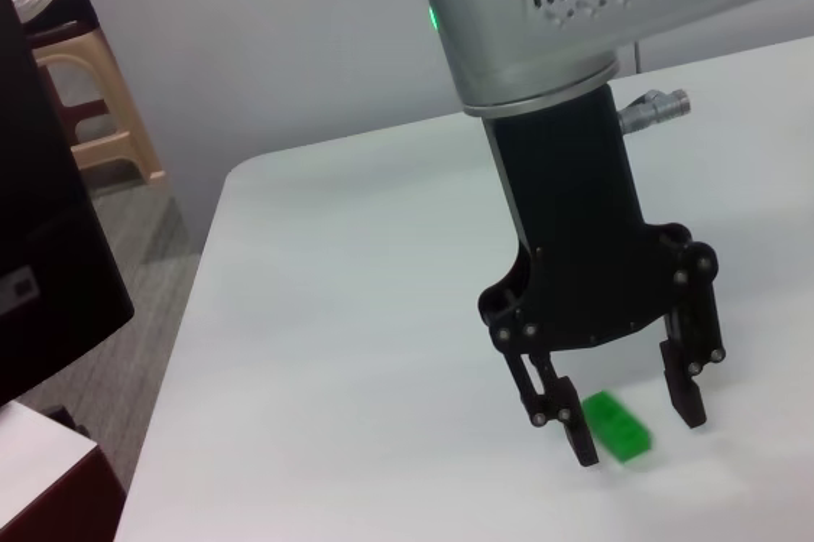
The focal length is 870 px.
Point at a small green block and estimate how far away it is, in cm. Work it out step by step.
Position in the image: (615, 427)
Endpoints: (599, 441), (629, 412)
Size in the image = √((629 - 599)² + (441 - 412)²) = 42 px
True size ≈ 1.8 cm
Distance from the camera = focal length × true size / size in the image = 870 × 1.8 / 42 = 37.3 cm
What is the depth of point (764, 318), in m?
0.41
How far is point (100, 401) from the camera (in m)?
1.64
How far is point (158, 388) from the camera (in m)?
1.63
